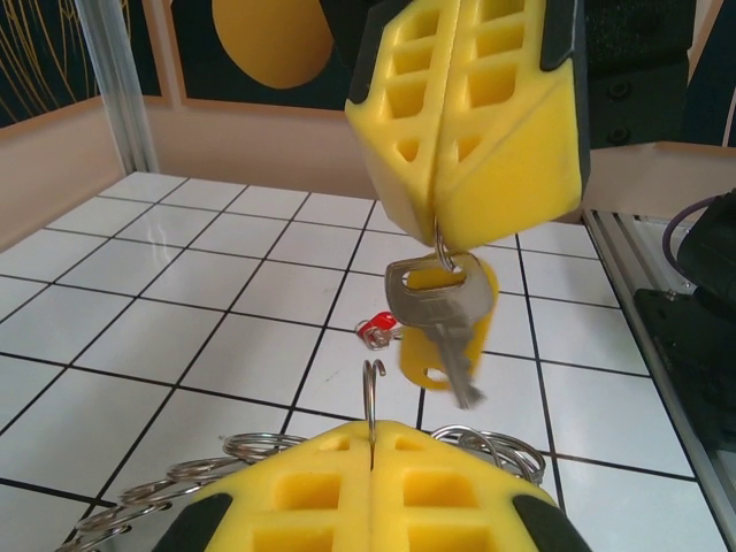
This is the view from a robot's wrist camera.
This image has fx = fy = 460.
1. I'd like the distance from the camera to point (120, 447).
Roughly 12.8 inches.
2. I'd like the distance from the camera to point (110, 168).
Roughly 28.9 inches.
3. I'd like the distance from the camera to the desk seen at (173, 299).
Roughly 18.4 inches.
